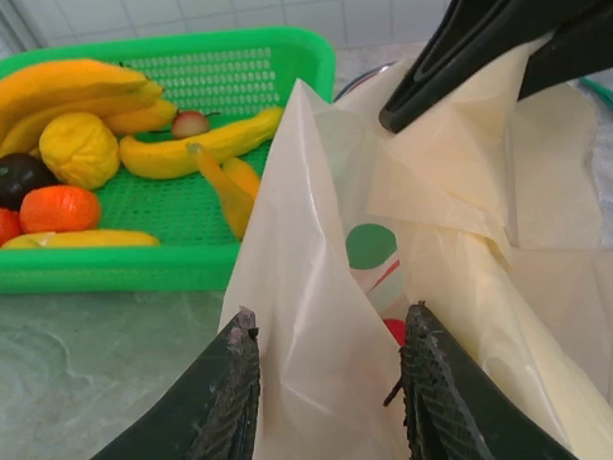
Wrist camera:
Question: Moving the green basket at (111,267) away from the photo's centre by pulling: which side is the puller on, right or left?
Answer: left

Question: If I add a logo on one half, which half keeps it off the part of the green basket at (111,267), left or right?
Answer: right

